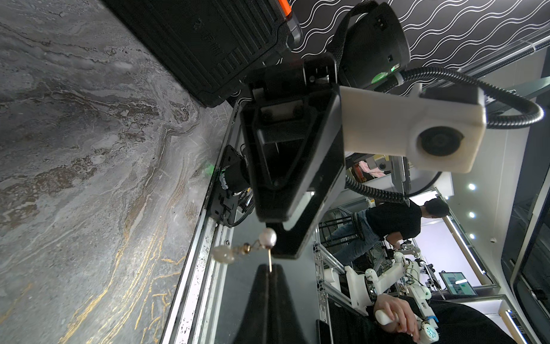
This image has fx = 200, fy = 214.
Pixel (x=46, y=338) is how far from the camera (millimetres)? Return JSON.
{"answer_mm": 190}
Where along the depth axis is pixel (x=43, y=172), counting from the camera (millimetres)? Return JSON.
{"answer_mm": 220}
What's farther from the viewpoint: pixel (x=441, y=155) or pixel (x=71, y=328)? Return JSON.
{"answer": "pixel (x=71, y=328)"}
Between pixel (x=49, y=79) and pixel (x=43, y=172), how far is it (millimetres)? Return JSON.
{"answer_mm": 121}
In this photo, does pixel (x=434, y=39) lie less than 1000 millimetres from the point the shot was taken from? Return JSON.
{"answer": true}
Estimate the camera's range to pixel (x=231, y=130). I need it in millimetres. Return JSON.
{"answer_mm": 580}
Depth of pixel (x=49, y=79) from the viewer (millimetres)? Return JSON.
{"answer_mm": 250}
